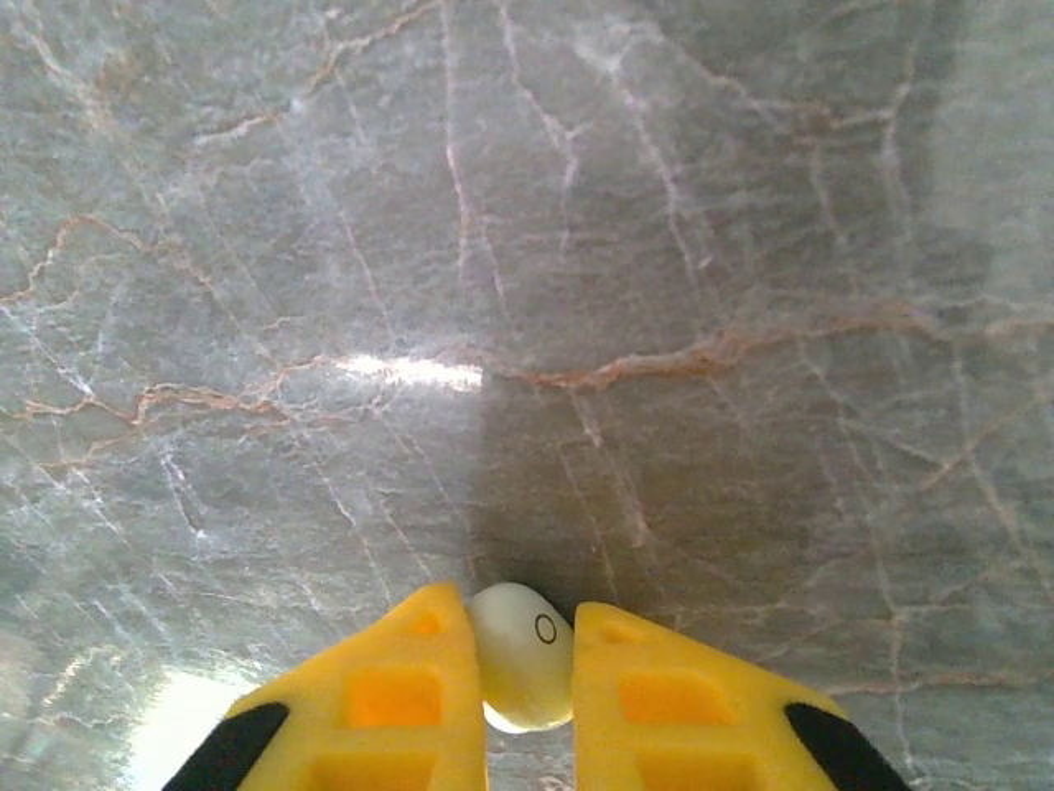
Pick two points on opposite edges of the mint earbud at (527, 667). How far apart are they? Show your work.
Real size ~ 1.9 cm
Edges: (514, 584), (537, 730)
Size in the image = sqrt((537 - 514)**2 + (730 - 584)**2) = 148 px
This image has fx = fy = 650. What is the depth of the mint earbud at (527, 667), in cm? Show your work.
Depth = focal length * real size / size in the image = 650 * 1.9 / 148 = 8.3 cm
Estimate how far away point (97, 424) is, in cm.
10.6
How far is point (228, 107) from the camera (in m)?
0.071
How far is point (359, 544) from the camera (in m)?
0.102
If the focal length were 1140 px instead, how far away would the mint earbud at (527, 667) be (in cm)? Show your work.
Depth = focal length * real size / size in the image = 1140 * 1.9 / 148 = 14.6 cm
